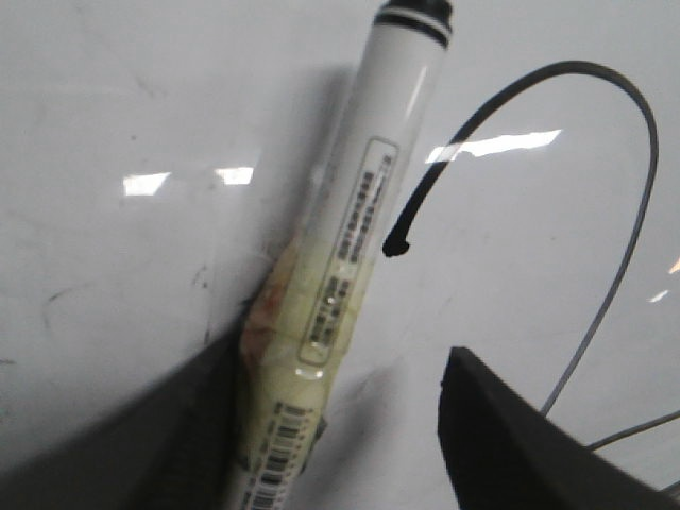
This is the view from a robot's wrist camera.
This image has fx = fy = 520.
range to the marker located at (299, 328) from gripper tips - 34 mm
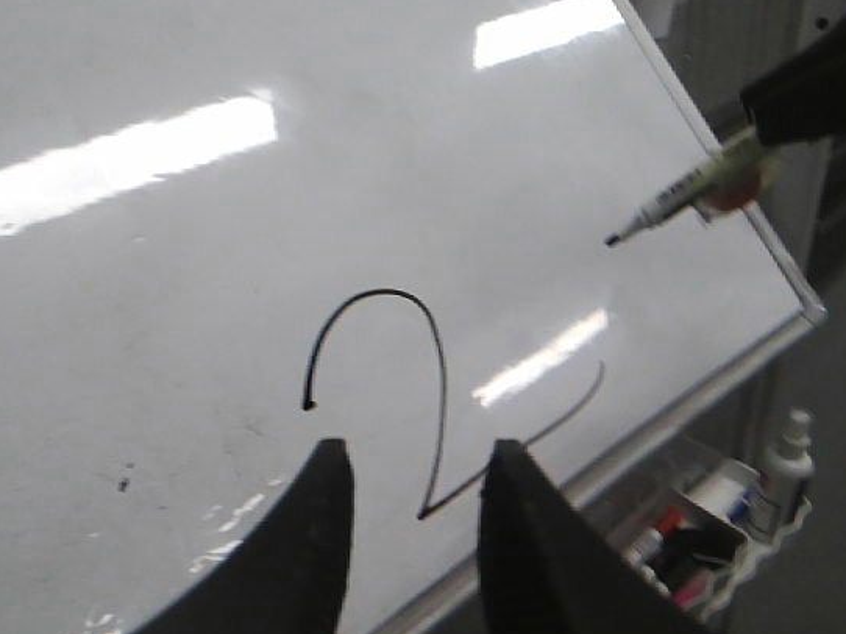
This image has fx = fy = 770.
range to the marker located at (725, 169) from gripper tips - 300 mm
